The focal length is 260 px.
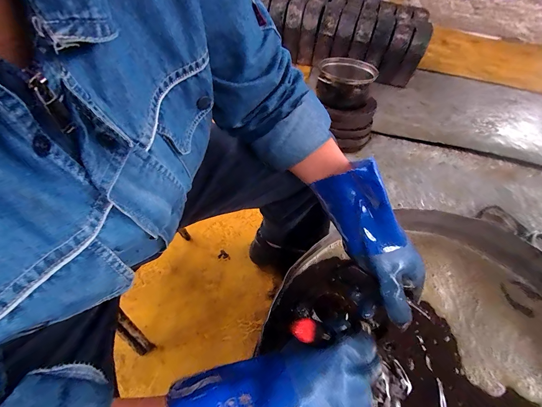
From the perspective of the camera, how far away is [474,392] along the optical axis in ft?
1.163

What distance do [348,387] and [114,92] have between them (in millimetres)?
309

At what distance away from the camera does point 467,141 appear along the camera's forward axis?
108.7 centimetres

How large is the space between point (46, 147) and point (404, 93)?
1.505 meters

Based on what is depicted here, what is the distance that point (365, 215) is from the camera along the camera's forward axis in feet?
0.949

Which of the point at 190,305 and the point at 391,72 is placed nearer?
the point at 190,305

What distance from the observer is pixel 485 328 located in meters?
0.403

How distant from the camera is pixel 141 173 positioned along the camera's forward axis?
215 millimetres

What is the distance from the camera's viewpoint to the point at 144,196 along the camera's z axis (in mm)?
217

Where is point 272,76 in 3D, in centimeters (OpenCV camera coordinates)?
(0.2, -14.0, 29.0)

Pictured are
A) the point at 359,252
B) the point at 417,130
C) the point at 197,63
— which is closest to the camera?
the point at 197,63

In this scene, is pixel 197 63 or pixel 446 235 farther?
pixel 446 235

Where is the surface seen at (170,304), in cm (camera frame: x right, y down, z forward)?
(-26.3, 26.5, 68.5)

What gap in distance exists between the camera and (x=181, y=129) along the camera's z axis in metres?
0.266

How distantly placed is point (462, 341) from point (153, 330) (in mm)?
635

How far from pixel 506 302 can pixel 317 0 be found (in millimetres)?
1583

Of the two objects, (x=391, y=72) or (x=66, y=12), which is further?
(x=391, y=72)

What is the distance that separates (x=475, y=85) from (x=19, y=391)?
1.938 metres

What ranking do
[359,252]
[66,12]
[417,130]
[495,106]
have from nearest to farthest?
[66,12], [359,252], [417,130], [495,106]

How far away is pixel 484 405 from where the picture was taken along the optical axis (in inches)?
13.65

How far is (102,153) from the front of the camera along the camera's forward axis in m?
0.177

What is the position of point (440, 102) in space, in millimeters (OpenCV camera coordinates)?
(807, -480, 1246)

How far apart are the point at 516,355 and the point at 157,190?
53.3 centimetres
